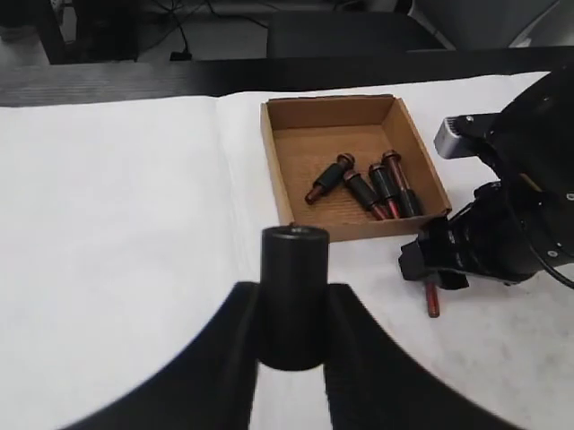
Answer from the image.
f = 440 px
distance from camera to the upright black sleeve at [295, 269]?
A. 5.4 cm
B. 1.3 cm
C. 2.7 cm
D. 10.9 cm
D
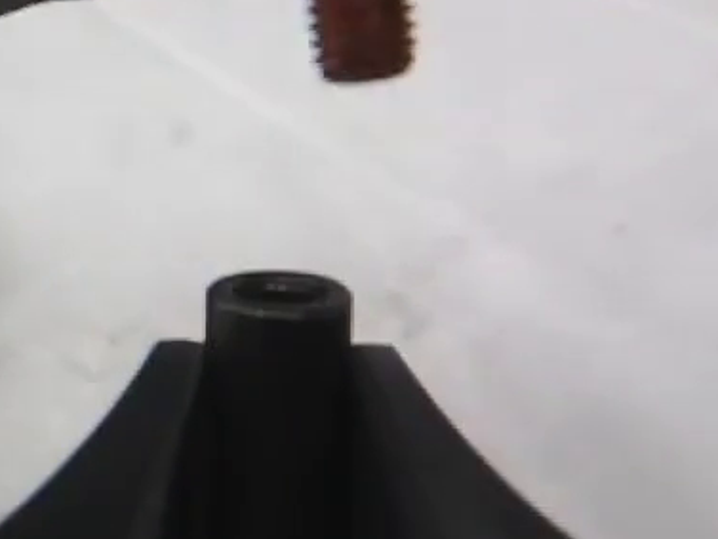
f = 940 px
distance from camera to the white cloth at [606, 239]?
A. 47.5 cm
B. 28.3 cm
A
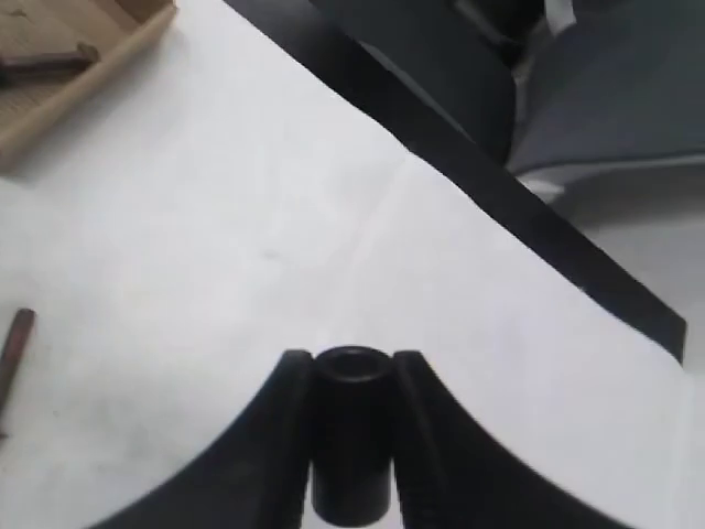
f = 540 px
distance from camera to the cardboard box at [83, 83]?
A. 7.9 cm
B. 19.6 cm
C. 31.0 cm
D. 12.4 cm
C
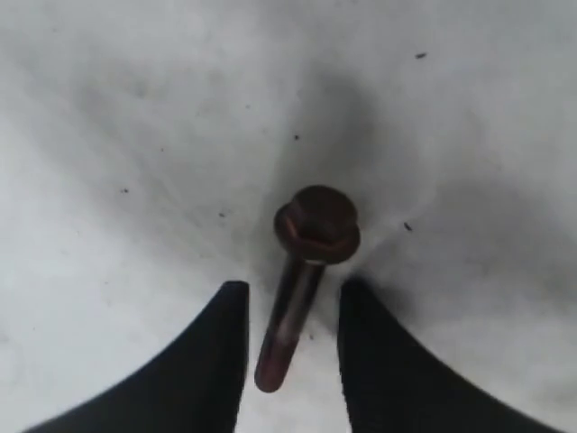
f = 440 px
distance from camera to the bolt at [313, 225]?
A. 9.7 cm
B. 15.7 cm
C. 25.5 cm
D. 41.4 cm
A
